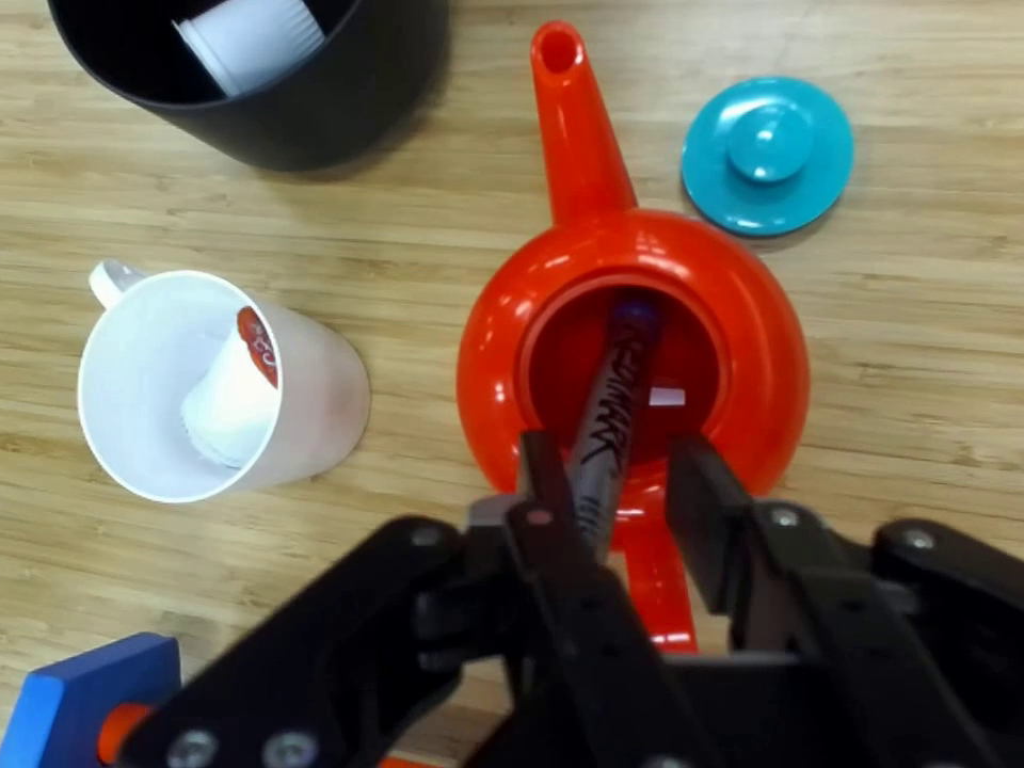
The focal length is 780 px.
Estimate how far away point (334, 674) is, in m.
0.092
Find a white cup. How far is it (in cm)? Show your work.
Pixel: (158, 339)
Edges: (79, 373), (368, 411)
Size in the image = sqrt((368 - 79)**2 + (411 - 373)**2) = 291 px
Real size ~ 10.1 cm
Distance = focal length * real size / size in the image = 780 * 10.1 / 291 = 27.1 cm
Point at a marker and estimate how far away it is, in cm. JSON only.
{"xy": [618, 396], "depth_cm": 20.8}
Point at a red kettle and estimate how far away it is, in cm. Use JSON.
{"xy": [612, 246], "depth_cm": 21.4}
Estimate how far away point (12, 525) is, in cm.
35.3
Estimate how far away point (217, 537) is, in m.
0.328
